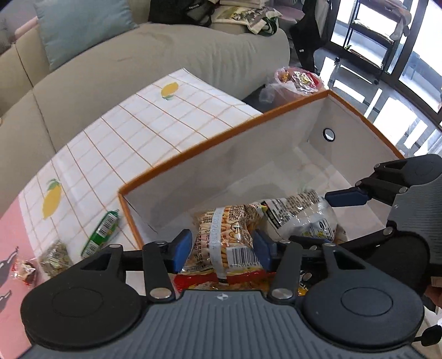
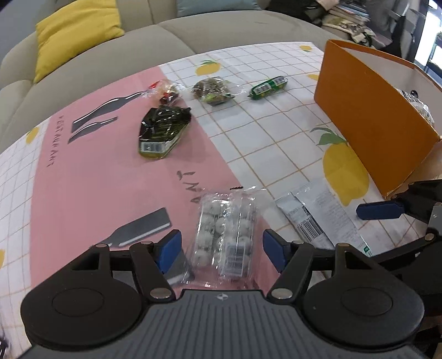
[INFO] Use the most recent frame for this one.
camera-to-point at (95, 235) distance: 8 in
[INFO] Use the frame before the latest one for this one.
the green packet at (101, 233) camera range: 9 in
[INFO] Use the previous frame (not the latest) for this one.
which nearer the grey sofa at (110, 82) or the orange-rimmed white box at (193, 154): The orange-rimmed white box
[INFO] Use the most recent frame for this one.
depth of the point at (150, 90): 11 in
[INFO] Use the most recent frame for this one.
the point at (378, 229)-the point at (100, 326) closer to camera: The point at (100, 326)
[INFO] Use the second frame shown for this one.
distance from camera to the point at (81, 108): 13 in
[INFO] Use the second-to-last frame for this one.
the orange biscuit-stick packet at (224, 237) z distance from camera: 5 in
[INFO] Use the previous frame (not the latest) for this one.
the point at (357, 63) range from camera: 54 in
